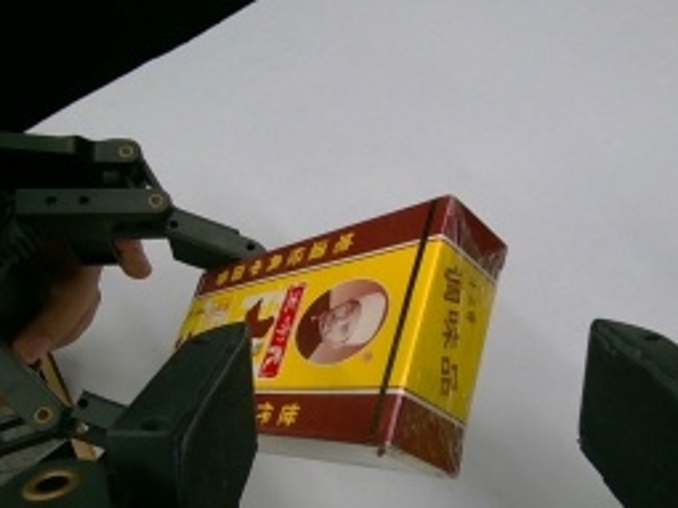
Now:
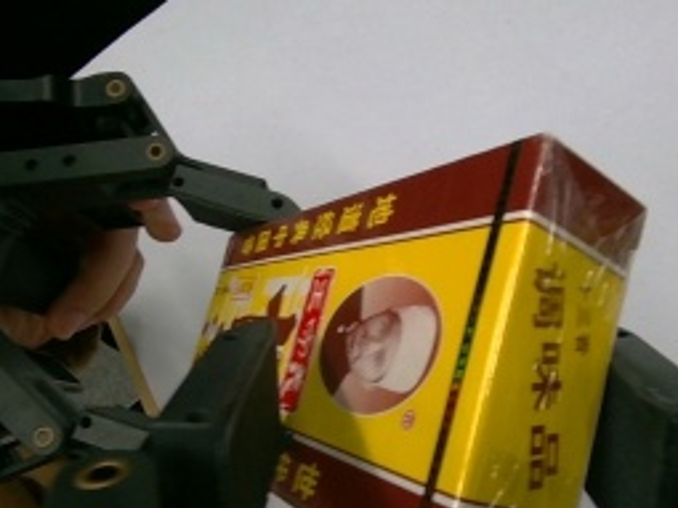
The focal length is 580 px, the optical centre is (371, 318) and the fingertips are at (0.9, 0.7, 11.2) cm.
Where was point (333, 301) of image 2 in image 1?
[306, 302]
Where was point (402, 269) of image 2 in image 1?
[361, 275]
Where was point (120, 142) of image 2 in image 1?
[127, 191]
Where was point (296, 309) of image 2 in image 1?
[273, 312]
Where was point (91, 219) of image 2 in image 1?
[76, 253]
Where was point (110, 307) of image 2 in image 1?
[71, 338]
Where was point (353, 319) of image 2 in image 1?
[323, 309]
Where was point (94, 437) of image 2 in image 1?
[90, 417]
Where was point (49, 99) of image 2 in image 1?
[72, 153]
